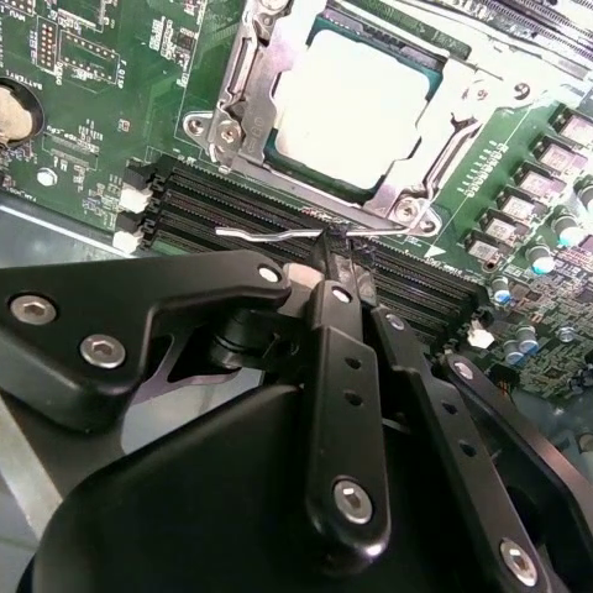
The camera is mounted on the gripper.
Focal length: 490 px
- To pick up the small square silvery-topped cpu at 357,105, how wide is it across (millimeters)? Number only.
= 48
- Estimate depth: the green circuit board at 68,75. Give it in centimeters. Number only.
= 17.0
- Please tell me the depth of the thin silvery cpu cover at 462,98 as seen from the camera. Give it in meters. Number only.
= 0.153
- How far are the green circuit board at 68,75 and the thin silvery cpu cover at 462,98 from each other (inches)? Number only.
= 5.3
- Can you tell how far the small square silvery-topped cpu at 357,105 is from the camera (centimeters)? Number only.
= 15.6
